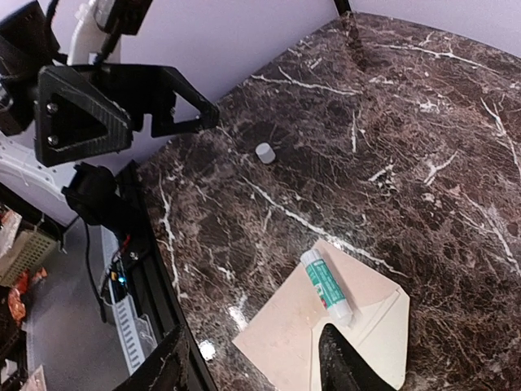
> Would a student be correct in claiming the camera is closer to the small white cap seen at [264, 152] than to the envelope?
no
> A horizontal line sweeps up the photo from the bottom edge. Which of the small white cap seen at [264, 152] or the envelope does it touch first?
the envelope
